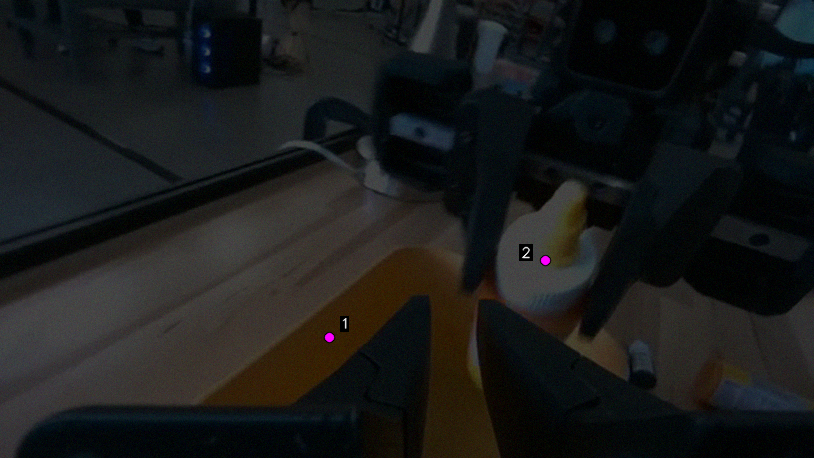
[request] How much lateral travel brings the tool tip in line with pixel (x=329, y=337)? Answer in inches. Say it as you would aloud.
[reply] Two inches left
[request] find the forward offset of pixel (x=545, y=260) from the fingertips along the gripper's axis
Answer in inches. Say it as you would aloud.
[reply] One inch
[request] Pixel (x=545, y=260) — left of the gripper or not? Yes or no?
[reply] No
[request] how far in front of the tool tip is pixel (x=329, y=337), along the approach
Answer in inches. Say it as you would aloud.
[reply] Four inches
